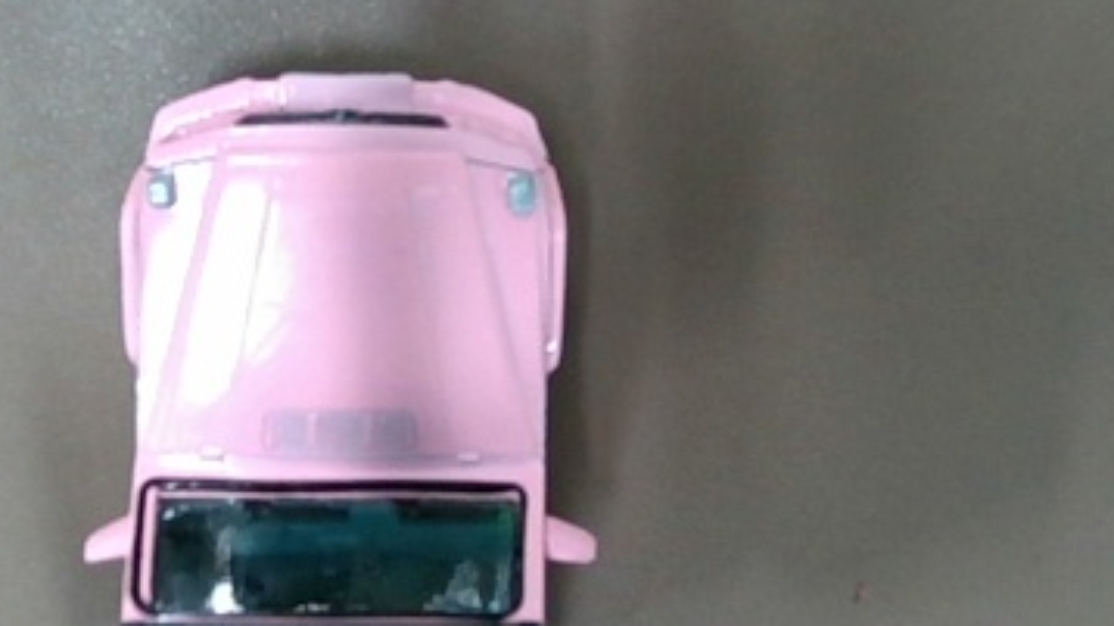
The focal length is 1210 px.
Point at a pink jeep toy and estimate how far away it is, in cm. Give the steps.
Pixel: (340, 238)
Edge pixels: (338, 619), (342, 74)
Span in the image = sqrt((342 - 338)^2 + (619 - 74)^2) = 545 px
Physical span: about 6.2 cm
Distance = focal length * physical span / span in the image = 1210 * 6.2 / 545 = 13.8 cm
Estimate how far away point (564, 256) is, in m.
0.147
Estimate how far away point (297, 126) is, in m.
0.134
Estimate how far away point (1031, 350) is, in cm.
16.6
